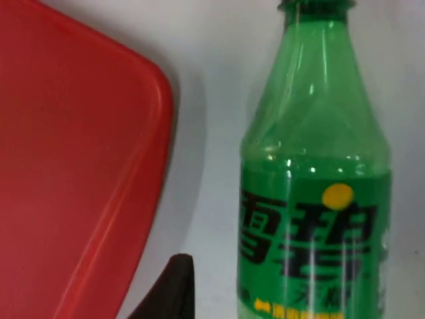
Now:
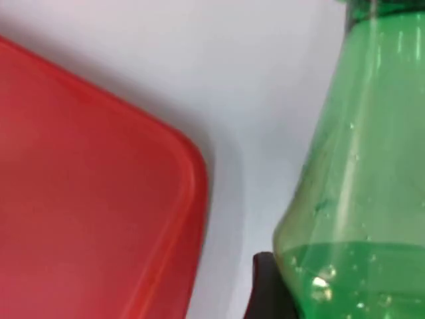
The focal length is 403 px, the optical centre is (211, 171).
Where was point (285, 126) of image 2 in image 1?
[242, 54]
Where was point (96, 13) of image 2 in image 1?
out of view
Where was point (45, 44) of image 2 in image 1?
out of view
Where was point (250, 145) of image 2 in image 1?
[211, 72]
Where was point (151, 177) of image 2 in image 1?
[122, 102]
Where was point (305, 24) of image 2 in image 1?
out of view
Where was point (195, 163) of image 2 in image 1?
[161, 86]
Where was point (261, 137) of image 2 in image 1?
[221, 64]
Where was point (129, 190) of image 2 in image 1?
[102, 114]
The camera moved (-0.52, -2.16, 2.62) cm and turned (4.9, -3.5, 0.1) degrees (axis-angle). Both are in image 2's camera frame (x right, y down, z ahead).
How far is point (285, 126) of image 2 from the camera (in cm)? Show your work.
In image 1: (242, 54)
Lens distortion: small
With the camera's turn undone = (242, 54) rotated by (-4.9, 3.5, -0.1) degrees = (266, 90)
Shift in y = 90 - 126 = -36 px
Pixels from centre = 90 - 171 = -81 px
Depth = (focal length · move down - pixels from centre · move ahead) / shift = (403 · (-2.16) - (-81) · 2.62) / (-36) = (-870.48 - (-212.22)) / (-36) = -658.26 / (-36) = 18.3 cm
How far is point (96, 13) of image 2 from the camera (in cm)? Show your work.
In image 1: out of view, so can't triangulate
Depth by eye ≈ 20.2 cm
